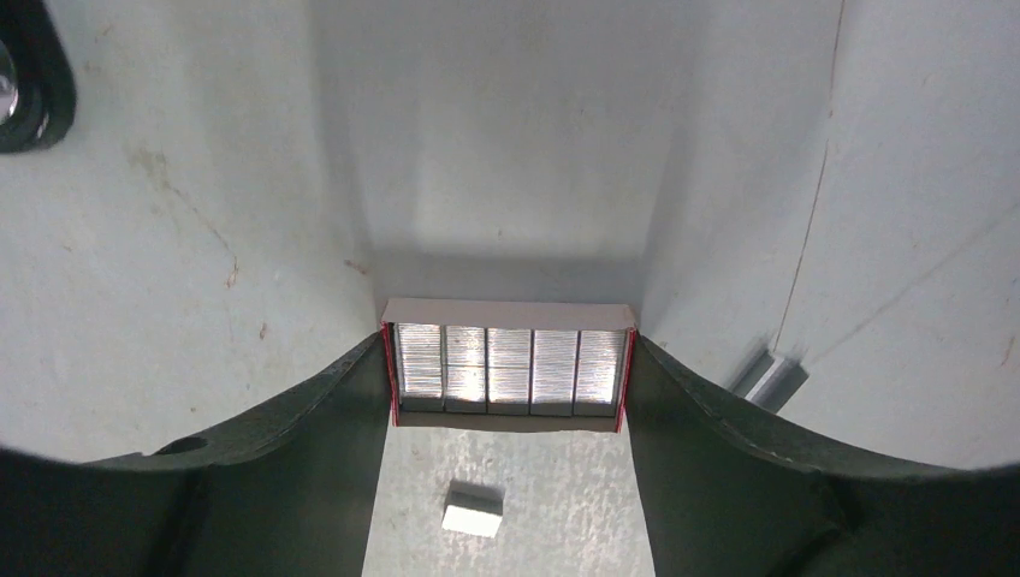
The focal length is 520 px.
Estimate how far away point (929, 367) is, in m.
0.152
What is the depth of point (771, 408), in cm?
15.9
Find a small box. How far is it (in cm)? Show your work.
Location: (508, 364)
Edges: (505, 429), (509, 302)
Apparent size = sqrt((509 - 505)^2 + (429 - 302)^2) = 127 px
Real size ≈ 3.8 cm
Distance = focal length * real size / apparent size = 520 * 3.8 / 127 = 15.6 cm
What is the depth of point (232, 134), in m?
0.126
